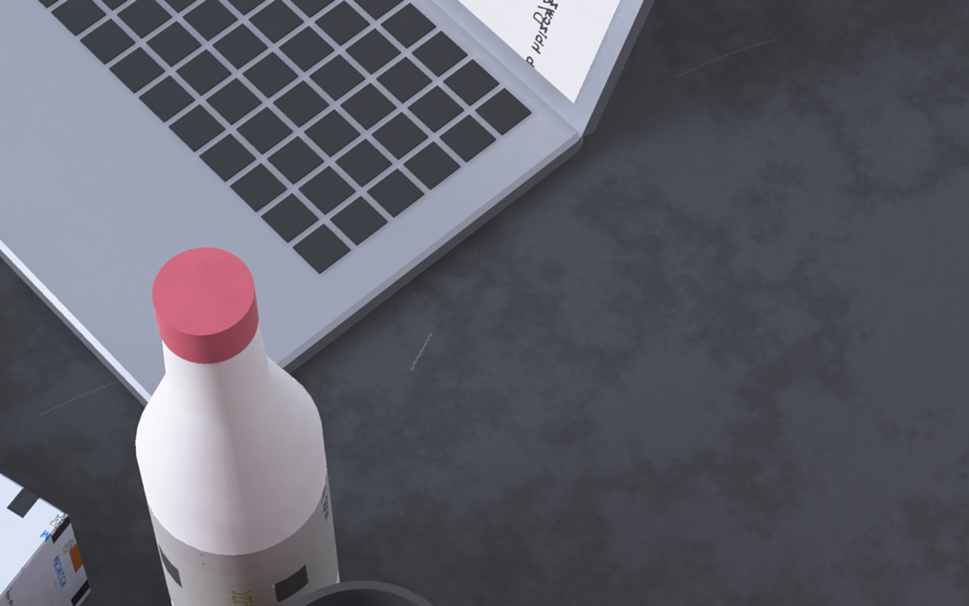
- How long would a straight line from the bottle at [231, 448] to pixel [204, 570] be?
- 7.0cm
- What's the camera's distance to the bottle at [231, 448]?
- 86.9cm
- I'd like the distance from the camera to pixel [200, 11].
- 114.5cm
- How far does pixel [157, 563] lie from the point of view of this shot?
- 103.4cm
